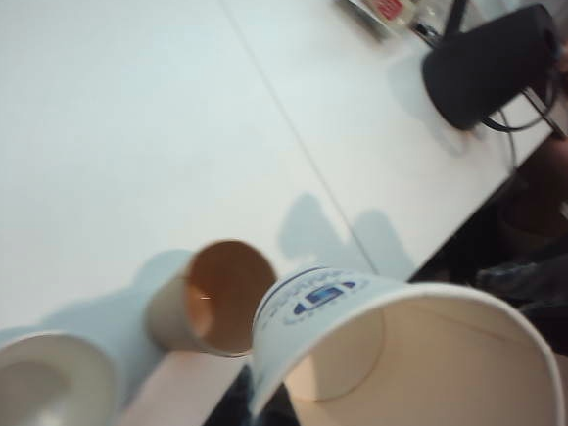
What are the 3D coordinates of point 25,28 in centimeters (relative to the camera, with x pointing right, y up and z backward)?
(-20.8, 14.9, -36.6)

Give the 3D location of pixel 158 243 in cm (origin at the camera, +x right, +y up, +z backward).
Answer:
(-10.4, -2.5, -37.3)

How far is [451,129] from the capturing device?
71.4 cm

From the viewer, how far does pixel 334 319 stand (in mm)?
88

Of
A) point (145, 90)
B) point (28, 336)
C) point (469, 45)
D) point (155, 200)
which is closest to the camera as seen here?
point (28, 336)

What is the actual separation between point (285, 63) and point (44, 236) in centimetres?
33.4

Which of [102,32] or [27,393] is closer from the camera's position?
[27,393]

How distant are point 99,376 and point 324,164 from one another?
332 millimetres

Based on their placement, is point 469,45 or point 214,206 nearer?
point 214,206

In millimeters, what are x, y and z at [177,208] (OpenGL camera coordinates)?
(-93, 4, -393)

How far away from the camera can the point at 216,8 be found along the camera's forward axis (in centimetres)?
49.5

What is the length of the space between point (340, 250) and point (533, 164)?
84.3 centimetres

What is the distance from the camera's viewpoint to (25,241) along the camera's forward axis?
31.9 centimetres

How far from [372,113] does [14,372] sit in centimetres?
49.1

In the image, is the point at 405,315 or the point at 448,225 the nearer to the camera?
the point at 405,315

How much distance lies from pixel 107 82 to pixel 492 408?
38.2cm

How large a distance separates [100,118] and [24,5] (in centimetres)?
10.9

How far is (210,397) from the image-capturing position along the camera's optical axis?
35.8 centimetres

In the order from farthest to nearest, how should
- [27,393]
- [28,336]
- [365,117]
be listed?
[365,117], [27,393], [28,336]

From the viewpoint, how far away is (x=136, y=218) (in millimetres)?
369

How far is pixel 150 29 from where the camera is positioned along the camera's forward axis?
435 mm

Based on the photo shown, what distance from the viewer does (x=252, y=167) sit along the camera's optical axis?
0.455 m

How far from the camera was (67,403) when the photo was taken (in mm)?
303
